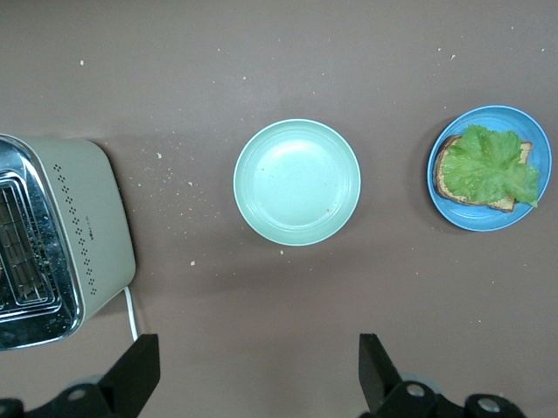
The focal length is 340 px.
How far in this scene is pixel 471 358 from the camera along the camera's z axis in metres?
0.605

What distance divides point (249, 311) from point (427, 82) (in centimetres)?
47.5

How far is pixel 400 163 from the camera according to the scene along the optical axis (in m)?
0.548

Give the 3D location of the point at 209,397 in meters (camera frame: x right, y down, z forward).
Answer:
(-0.127, 0.345, 0.614)

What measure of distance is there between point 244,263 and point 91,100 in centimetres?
35.3

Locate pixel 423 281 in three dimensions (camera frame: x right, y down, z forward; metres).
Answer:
(0.250, 0.125, 0.580)

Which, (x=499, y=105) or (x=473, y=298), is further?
(x=473, y=298)

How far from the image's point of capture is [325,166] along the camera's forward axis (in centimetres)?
54.0

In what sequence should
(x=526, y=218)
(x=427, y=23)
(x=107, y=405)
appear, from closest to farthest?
(x=107, y=405) → (x=427, y=23) → (x=526, y=218)

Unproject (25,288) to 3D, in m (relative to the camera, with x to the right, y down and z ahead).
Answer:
(-0.291, 0.091, 0.387)

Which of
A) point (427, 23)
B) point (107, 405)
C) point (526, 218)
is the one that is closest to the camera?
point (107, 405)

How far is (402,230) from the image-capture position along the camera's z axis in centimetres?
56.5

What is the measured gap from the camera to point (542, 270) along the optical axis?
0.579 metres

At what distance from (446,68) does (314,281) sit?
0.400m

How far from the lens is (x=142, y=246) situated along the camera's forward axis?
1.855 feet

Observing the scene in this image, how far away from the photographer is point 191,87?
0.524 meters

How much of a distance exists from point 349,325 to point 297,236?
0.190m

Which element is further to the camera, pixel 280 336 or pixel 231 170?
pixel 280 336

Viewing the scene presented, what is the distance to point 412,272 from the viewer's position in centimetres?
57.7

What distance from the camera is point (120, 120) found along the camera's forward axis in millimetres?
531

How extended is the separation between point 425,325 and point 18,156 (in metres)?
0.642

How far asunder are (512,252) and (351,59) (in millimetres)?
424
